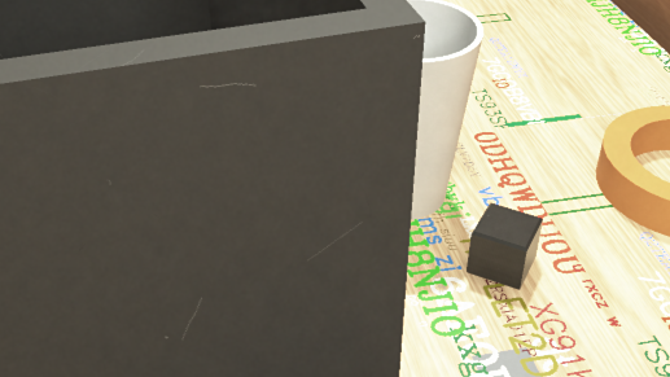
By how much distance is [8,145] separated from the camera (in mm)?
204

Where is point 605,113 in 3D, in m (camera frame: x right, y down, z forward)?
(0.186, -0.052, 0.593)

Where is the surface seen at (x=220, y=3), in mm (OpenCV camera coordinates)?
(-62, -100, 464)

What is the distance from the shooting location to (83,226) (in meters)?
0.22

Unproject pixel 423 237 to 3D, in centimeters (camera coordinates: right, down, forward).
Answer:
(5.0, 2.8, 48.8)

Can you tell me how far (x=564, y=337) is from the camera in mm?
429

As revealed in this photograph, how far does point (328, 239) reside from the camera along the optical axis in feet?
0.83

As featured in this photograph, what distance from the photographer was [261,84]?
0.21 meters

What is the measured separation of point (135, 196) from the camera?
0.22m

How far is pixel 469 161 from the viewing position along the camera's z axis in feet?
1.80

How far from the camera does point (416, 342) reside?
42.6cm

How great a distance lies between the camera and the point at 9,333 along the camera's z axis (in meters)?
0.24
